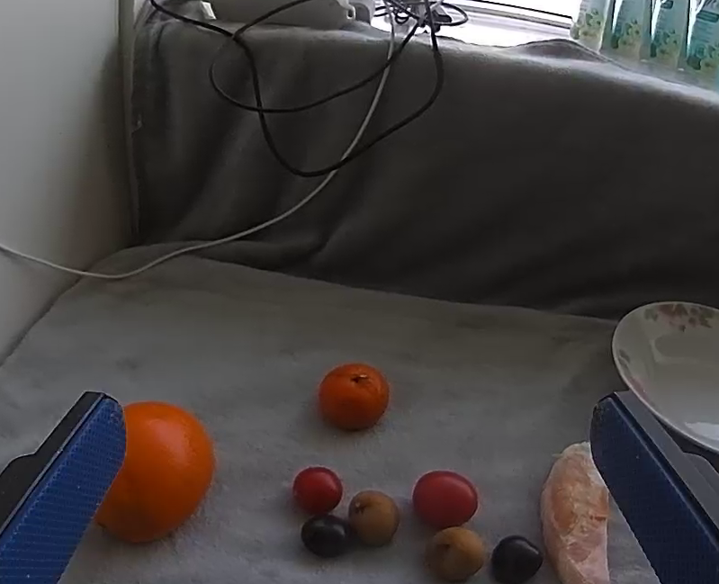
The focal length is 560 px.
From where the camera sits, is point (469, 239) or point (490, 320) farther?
point (469, 239)

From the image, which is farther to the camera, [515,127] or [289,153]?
[289,153]

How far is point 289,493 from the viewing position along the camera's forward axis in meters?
0.281

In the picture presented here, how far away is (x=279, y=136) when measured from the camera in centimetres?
43.3

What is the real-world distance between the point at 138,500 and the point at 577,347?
1.068 feet

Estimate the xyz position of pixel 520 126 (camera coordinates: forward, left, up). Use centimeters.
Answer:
(40.5, -12.6, 12.7)

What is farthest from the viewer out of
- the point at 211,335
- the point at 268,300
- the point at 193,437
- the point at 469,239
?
the point at 469,239

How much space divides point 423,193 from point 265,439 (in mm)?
238

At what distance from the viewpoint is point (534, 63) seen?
15.23 inches

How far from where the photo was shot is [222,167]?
45.7cm

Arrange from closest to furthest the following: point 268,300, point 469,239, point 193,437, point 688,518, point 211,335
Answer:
point 688,518
point 193,437
point 211,335
point 268,300
point 469,239

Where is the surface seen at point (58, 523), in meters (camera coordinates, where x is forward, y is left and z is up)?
(0.079, 0.051, -0.041)

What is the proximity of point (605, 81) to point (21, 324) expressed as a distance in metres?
0.483

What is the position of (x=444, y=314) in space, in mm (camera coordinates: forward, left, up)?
(430, -67, -18)

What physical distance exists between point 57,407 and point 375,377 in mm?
199

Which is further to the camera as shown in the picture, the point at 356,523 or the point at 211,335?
the point at 211,335

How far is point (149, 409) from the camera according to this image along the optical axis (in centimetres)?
25.5

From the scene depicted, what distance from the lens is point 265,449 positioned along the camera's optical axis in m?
0.306

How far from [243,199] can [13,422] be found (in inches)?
10.58

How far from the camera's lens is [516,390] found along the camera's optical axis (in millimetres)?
363

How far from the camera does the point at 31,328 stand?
0.357m

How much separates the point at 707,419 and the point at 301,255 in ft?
1.177

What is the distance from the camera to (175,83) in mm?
417
